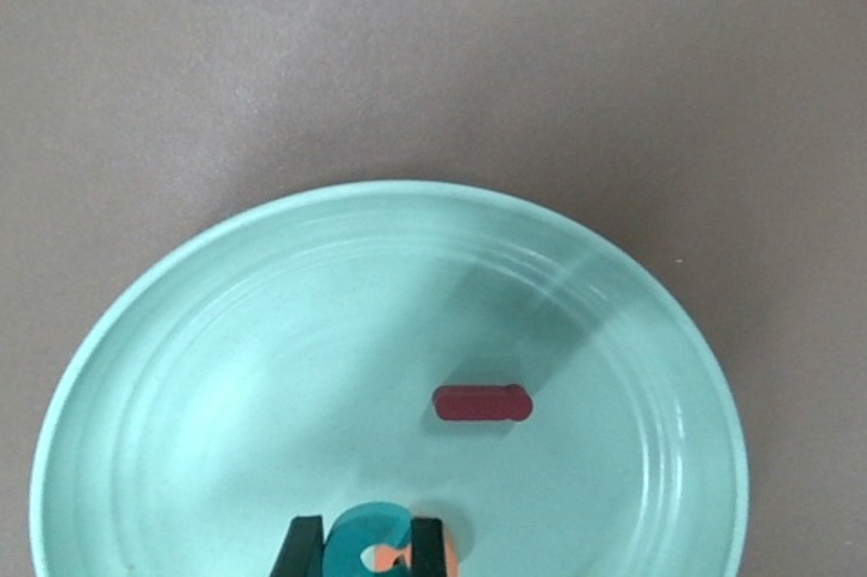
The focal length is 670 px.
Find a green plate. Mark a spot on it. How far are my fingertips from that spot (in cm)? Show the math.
Where the fingertips would meet: at (365, 556), depth ~ 16.4 cm
Green plate: at (250, 391), depth ~ 19.3 cm
Forward = object depth - fingertip depth = 19.3 - 16.4 = 2.9 cm
Right of the fingertips ~ -3.5 cm
Down from the fingertips ~ -3.7 cm
Straight-line distance = sqrt(forward**2 + right**2 + down**2) = sqrt(2.9**2 + (-3.5)**2 + (-3.7)**2) = 5.9 cm
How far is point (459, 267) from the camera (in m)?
0.185
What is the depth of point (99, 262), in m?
0.188
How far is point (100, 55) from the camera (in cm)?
17.6
